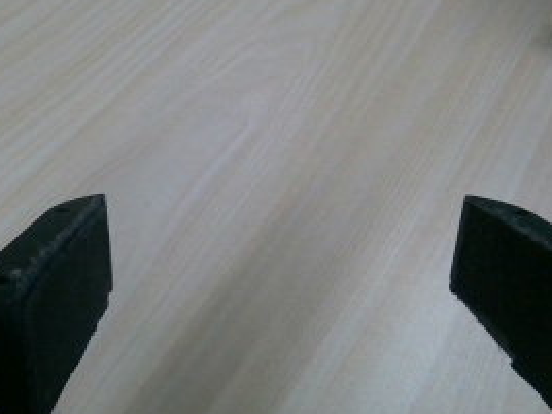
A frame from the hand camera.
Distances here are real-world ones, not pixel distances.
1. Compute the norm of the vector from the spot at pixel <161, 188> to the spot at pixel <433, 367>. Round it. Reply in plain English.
About 5 inches apart.
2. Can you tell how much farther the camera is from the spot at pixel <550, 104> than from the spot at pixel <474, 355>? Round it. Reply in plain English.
Just about 2 inches.
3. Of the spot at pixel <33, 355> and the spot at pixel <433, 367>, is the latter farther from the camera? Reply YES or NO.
YES
